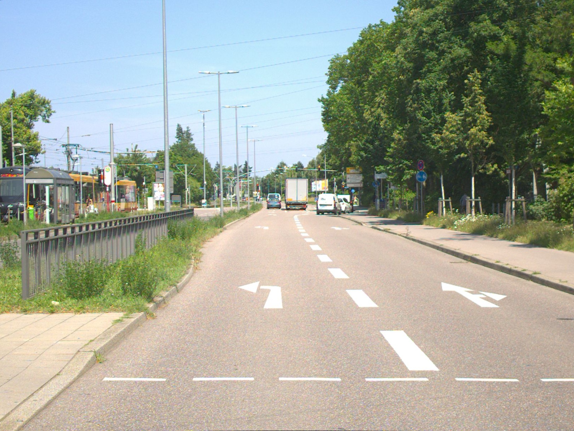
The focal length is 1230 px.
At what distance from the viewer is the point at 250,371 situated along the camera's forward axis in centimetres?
1046

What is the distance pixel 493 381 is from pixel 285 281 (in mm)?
11437

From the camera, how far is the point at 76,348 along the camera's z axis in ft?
36.8

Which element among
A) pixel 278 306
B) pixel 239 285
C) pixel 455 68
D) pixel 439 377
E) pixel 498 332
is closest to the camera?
pixel 439 377

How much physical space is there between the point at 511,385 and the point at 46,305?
705 centimetres

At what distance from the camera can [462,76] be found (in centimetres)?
5940

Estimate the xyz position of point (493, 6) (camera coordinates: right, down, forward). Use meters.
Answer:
(10.53, -10.61, 62.70)

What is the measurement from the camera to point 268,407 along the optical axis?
28.6 ft

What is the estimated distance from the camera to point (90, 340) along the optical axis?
38.9 ft

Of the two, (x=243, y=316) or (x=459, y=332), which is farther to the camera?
(x=243, y=316)

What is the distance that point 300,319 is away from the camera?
1484cm

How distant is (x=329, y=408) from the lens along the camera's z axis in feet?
28.8

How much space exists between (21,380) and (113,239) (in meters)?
12.5

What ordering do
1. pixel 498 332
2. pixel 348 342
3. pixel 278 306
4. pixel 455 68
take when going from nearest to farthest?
pixel 348 342 → pixel 498 332 → pixel 278 306 → pixel 455 68

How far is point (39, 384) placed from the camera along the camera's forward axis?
31.1 feet

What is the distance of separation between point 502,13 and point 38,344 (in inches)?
1966

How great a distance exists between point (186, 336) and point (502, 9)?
48319mm

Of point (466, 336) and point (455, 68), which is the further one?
point (455, 68)

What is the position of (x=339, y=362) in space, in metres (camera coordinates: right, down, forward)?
(0.47, 1.31, 11.02)

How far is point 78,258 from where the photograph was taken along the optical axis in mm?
18027

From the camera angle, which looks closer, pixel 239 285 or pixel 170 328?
pixel 170 328

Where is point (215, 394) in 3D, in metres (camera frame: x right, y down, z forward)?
(-0.54, 1.35, 9.37)

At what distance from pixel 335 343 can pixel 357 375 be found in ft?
7.17
